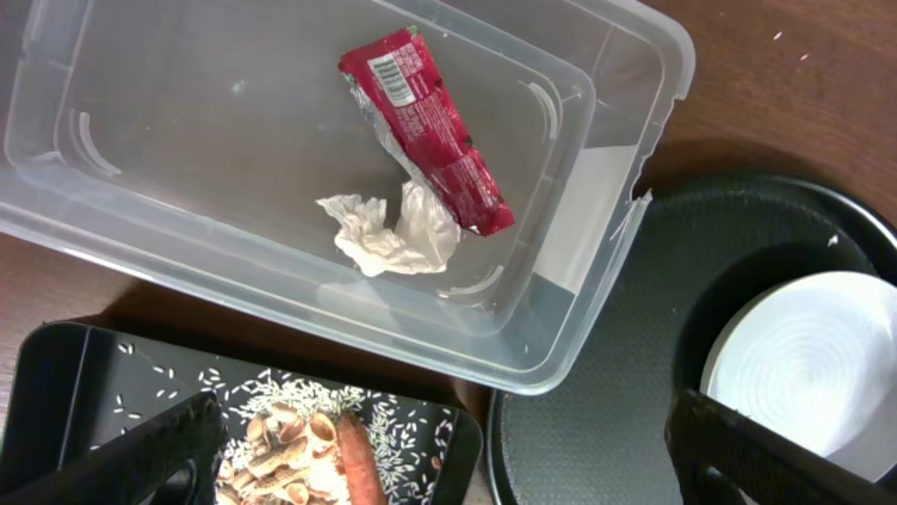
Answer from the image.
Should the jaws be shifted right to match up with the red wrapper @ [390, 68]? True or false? False
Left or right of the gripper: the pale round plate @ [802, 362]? Right
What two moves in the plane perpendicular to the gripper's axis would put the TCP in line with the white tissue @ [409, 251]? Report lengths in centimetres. 2.3 cm left / 4.7 cm down
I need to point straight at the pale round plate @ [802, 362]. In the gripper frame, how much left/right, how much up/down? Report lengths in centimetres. 27.8 cm right / 16.0 cm down
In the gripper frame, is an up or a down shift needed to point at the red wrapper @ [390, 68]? Up
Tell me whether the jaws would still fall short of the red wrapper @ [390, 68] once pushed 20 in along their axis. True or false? False
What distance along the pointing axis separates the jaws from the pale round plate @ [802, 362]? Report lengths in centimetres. About 21.0 cm
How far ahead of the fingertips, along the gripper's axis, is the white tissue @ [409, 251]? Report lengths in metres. About 0.174 m
